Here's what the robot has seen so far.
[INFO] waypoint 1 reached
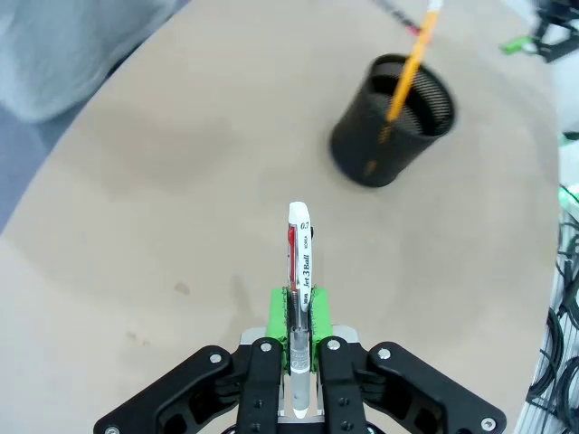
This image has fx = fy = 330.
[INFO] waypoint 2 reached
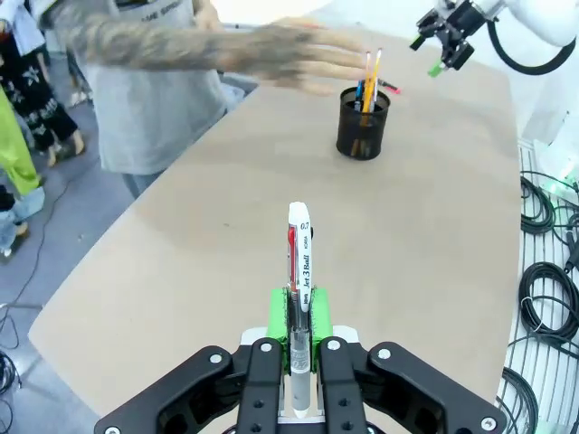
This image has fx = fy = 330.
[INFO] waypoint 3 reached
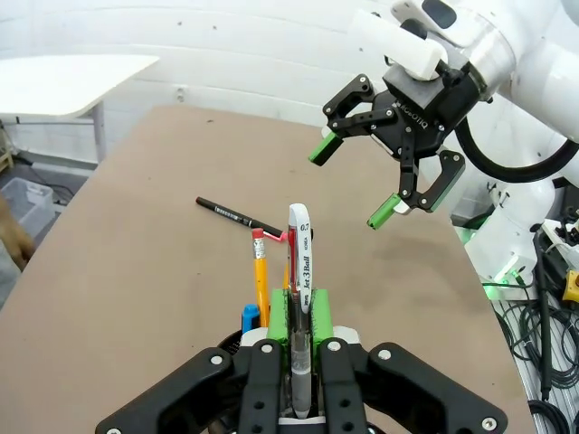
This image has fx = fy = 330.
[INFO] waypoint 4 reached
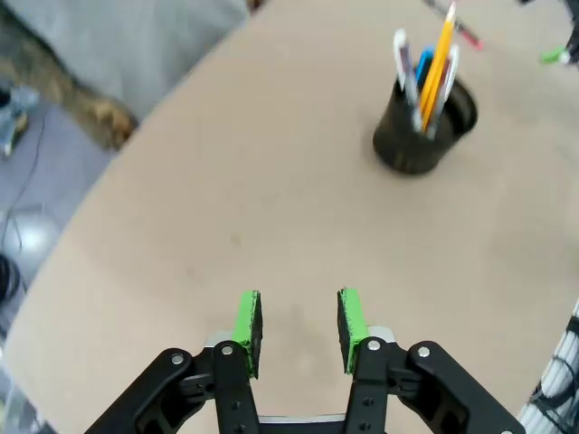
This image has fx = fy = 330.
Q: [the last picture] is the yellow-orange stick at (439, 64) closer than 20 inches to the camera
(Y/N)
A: Y.
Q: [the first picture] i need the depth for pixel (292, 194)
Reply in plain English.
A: The camera is 11.4 inches from pixel (292, 194).
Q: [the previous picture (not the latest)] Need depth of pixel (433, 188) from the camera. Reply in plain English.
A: Roughly 10.1 inches.
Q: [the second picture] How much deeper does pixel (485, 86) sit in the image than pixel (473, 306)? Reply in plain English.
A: About 13.5 inches.
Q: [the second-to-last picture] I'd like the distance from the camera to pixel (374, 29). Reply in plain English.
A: I'd estimate 7.8 inches.
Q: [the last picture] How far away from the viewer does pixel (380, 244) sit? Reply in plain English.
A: Pixel (380, 244) sits about 12.8 inches away.
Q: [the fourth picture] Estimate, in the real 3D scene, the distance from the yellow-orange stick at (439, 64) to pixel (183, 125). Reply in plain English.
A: About 11.2 inches, straight-line.
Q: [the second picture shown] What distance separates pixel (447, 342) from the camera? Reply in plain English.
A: About 13.6 inches.
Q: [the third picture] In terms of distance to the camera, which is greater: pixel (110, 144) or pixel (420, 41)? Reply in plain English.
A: I'd go with pixel (110, 144).
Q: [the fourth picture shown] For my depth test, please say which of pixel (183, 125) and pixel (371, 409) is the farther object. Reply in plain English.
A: I think pixel (183, 125).
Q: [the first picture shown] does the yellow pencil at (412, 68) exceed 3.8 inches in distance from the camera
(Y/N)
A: Y.
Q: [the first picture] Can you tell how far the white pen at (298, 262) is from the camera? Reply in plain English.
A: It's 5.1 inches away.
